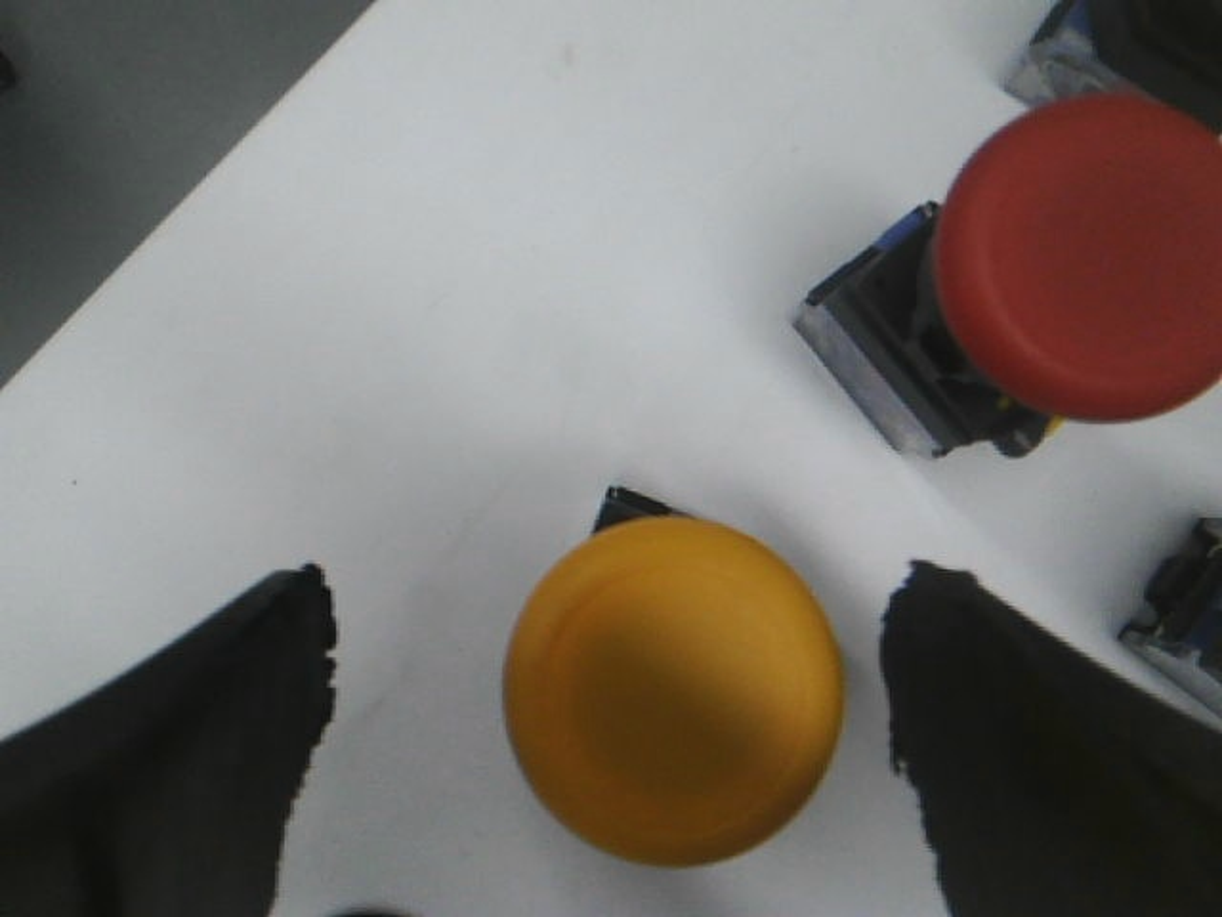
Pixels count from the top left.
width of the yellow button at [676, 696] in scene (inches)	1.5
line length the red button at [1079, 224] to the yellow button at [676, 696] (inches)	2.8
